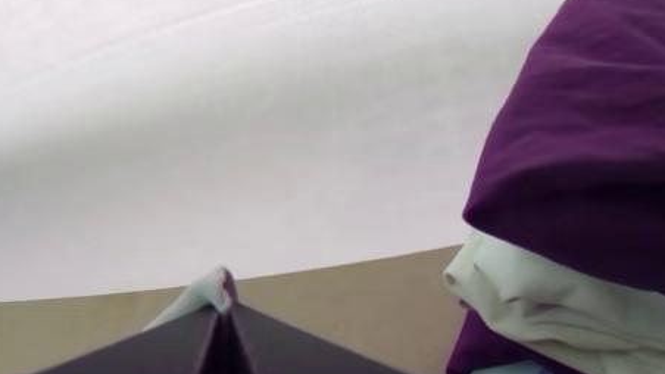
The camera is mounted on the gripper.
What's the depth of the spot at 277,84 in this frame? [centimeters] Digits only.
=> 39.7
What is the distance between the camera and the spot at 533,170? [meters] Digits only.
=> 0.165
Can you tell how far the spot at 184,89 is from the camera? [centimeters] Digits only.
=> 39.8
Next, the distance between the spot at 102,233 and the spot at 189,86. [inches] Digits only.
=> 7.6
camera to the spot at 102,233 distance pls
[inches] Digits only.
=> 18.8
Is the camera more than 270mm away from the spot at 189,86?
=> yes
